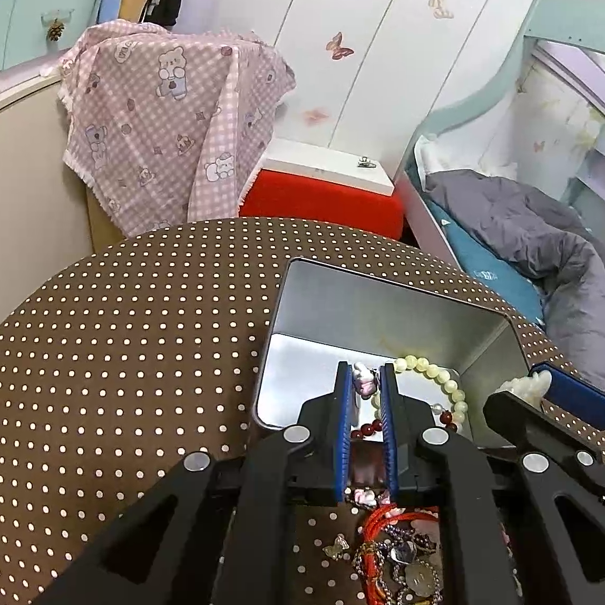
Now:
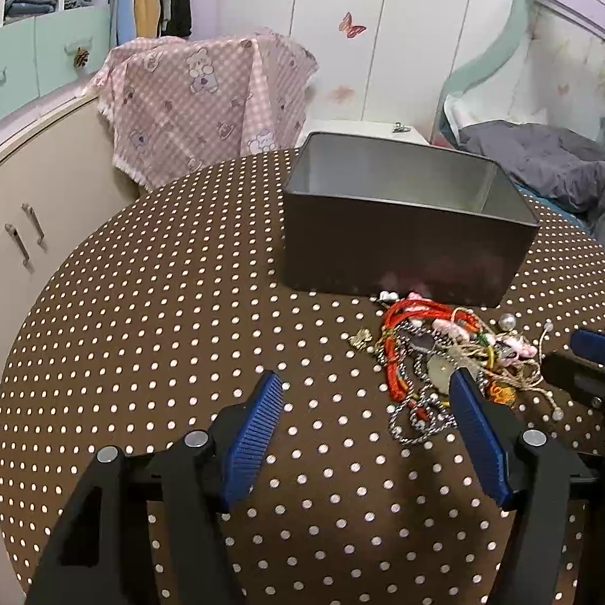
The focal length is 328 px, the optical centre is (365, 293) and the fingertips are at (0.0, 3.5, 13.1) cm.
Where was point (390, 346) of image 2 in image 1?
[370, 562]
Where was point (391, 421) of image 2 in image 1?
out of view
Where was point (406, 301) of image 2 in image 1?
[385, 506]
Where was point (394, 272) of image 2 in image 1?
[373, 465]
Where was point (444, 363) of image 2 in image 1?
[422, 570]
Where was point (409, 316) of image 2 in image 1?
[388, 523]
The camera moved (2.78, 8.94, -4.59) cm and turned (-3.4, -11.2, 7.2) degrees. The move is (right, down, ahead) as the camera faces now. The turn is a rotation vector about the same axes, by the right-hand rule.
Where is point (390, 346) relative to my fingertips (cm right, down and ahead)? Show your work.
Same point in image 1: (370, 562)
Lens distortion: too large to triangulate
Estimated depth ~ 16.4 cm
Right of the camera = (x - centre x) * depth / focal length = (390 - 365) * 16.4 / 328 = 1.2 cm
Down from the camera = (y - centre y) * depth / focal length = (346 - 293) * 16.4 / 328 = 2.6 cm
From the fingertips = (right, down, depth) - fingertips = (1.2, 2.6, 16.4) - (0.0, 3.5, 13.1) = (1.2, -0.9, 3.3) cm
Between the fingers? no
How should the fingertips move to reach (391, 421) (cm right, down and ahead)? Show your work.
Same point in image 1: out of view, so can't triangulate
Estimated depth ~ 14.2 cm
Right of the camera ~ 1.2 cm
Down from the camera ~ 5.9 cm
From the fingertips = (right, down, depth) - fingertips = (1.2, 5.9, 14.2) - (0.0, 3.5, 13.1) = (1.2, 2.4, 1.1) cm
Between the fingers? no
